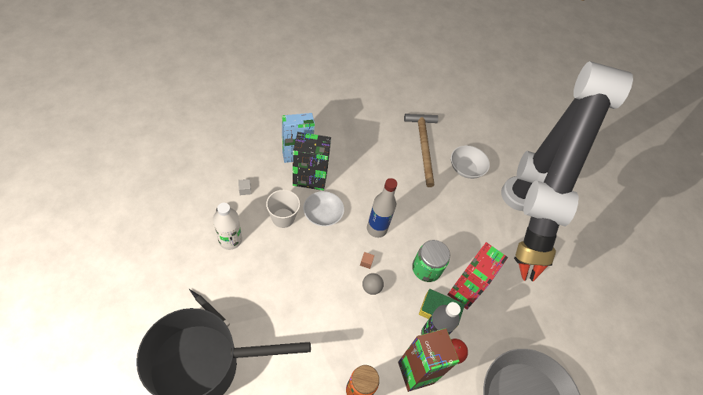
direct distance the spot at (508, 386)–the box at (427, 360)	33 centimeters
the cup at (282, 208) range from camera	139 centimeters
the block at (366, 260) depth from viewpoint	131 centimeters
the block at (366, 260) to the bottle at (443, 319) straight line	28 centimeters
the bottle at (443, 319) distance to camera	111 centimeters
